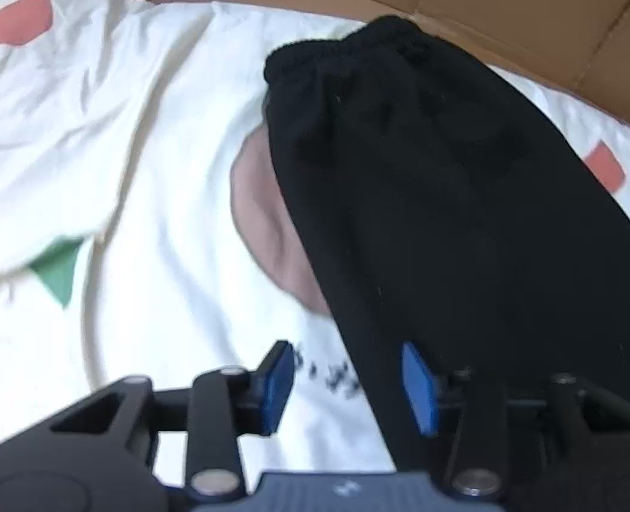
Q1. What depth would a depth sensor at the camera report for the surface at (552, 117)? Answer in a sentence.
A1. The camera's distance to the surface at (552, 117) comes out to 38.5 centimetres.

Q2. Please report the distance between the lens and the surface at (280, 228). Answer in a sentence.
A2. In camera coordinates, the surface at (280, 228) has a depth of 28.2 centimetres.

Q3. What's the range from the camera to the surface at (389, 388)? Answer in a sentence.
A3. The estimated depth of the surface at (389, 388) from the camera is 23.0 centimetres.

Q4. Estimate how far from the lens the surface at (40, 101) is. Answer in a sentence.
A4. The z-distance from the camera to the surface at (40, 101) is 29.4 centimetres.

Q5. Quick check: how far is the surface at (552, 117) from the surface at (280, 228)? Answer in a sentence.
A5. The distance of the surface at (552, 117) from the surface at (280, 228) is about 31.0 centimetres.

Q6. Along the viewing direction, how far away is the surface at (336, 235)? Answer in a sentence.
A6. The surface at (336, 235) lies at roughly 26.3 centimetres from the camera.

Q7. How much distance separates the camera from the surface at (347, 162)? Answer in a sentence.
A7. The estimated depth of the surface at (347, 162) from the camera is 28.7 centimetres.

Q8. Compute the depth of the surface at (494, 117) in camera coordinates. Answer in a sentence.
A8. Along the camera's viewing axis, the surface at (494, 117) is 31.1 centimetres out.

